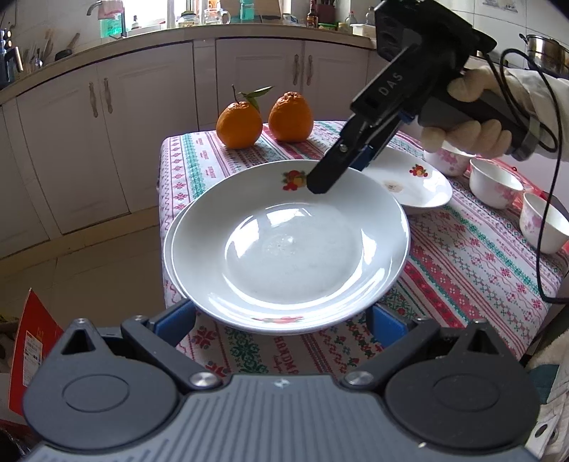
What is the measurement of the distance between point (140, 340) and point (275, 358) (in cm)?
10.9

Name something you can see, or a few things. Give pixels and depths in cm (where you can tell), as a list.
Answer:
- top plate (290, 245): 20.8 cm
- bottom plate (167, 249)
- patterned tablecloth (462, 270): 22.8 cm

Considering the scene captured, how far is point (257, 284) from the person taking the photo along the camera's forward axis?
18.5cm

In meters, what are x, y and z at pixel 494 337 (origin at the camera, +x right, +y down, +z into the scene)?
(0.075, 0.035, 0.066)

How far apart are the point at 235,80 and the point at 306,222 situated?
3.138 ft

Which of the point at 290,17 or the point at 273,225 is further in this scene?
the point at 290,17

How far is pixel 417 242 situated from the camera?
0.855ft

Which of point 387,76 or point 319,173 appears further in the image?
point 319,173

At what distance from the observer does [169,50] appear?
72.5cm

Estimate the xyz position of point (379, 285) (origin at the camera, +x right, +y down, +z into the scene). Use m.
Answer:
(0.057, 0.027, 0.145)

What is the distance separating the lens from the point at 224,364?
0.509 ft

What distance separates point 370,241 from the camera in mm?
197

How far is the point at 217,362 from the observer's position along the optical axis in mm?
156

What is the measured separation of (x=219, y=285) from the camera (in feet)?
0.59

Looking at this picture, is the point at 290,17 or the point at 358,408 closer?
the point at 358,408

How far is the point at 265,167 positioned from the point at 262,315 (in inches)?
5.78

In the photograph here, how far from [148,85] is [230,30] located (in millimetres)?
368

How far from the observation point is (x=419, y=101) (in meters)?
0.17
